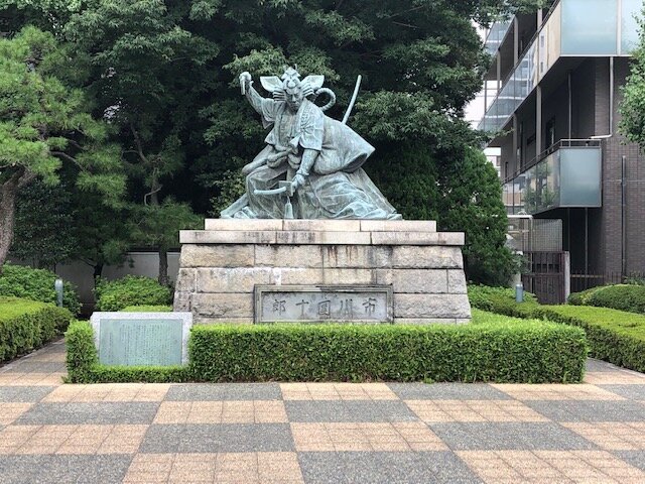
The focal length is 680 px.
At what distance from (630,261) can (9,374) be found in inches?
611

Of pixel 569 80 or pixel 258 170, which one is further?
pixel 569 80

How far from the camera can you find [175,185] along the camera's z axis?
1991 cm

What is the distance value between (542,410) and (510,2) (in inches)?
563

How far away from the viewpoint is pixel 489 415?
246 inches

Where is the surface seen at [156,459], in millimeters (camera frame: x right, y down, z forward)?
(-1167, 1529, 4805)

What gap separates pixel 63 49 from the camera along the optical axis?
50.3 ft

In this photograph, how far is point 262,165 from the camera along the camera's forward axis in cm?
1055

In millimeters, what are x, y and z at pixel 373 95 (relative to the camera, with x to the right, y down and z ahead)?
(1269, -3655, 17016)

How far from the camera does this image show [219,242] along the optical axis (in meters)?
9.28

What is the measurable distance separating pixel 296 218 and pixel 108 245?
8102 mm

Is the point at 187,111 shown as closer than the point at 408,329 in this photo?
No

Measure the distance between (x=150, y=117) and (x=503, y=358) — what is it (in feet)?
40.4

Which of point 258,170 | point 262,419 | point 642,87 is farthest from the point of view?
point 642,87

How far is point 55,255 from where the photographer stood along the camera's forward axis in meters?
17.7

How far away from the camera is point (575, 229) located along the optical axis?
69.5 ft

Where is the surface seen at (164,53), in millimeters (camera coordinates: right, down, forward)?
(-3556, -4238, 15391)

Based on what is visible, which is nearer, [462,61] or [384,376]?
[384,376]

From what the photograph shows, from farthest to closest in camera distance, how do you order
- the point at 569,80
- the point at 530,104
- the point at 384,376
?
1. the point at 530,104
2. the point at 569,80
3. the point at 384,376

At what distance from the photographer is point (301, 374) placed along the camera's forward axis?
25.9 ft

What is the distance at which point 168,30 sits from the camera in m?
15.5

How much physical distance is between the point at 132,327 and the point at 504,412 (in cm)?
434

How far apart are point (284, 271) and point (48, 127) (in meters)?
7.84
